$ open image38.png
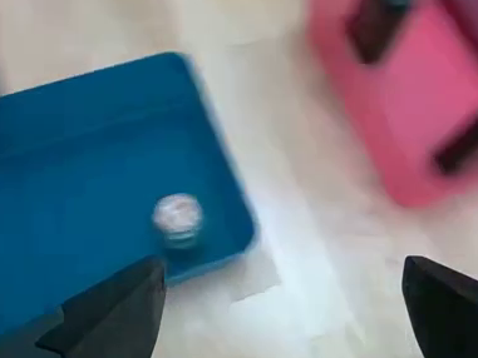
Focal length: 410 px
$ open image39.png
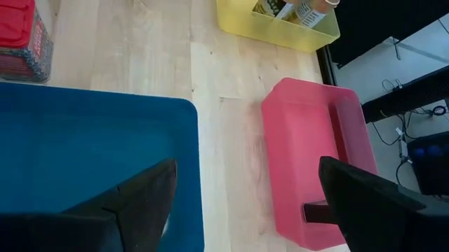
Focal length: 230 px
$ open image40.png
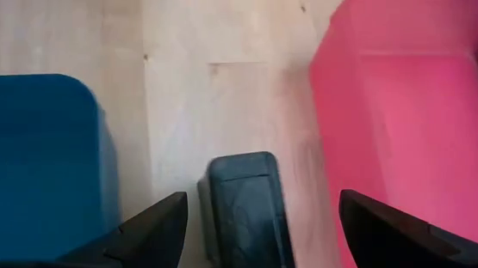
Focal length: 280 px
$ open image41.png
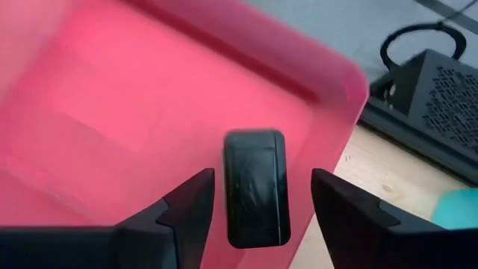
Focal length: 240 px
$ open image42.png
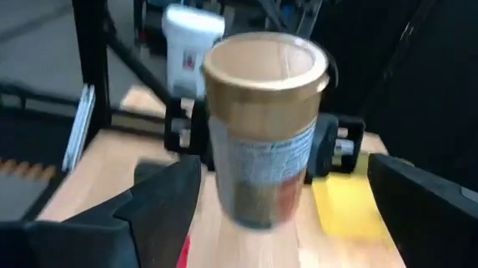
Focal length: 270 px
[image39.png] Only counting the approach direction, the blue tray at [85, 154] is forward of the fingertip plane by 15 centimetres.
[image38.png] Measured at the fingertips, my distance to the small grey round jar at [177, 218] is 20 centimetres.
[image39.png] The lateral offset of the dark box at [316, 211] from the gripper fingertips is 13 centimetres right.
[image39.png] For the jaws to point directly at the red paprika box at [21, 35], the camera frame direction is up.
